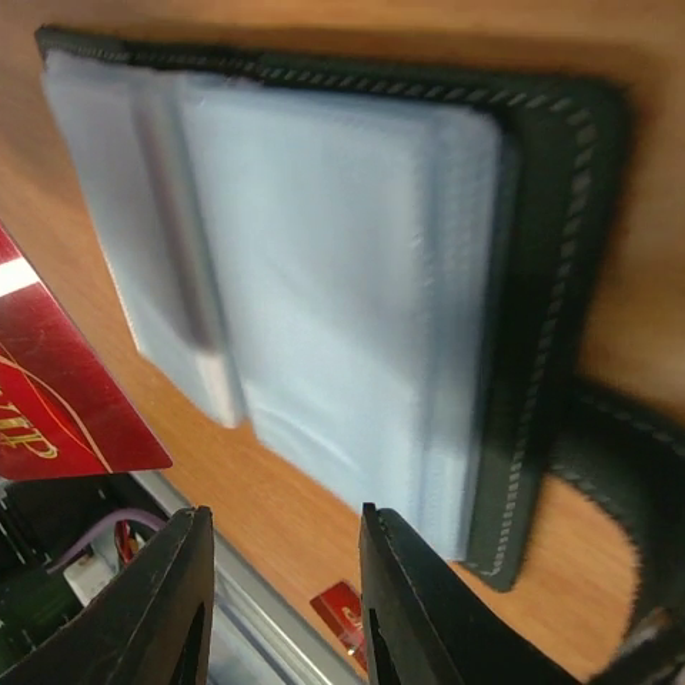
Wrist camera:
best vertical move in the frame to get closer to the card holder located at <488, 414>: up
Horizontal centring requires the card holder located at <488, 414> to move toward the left.
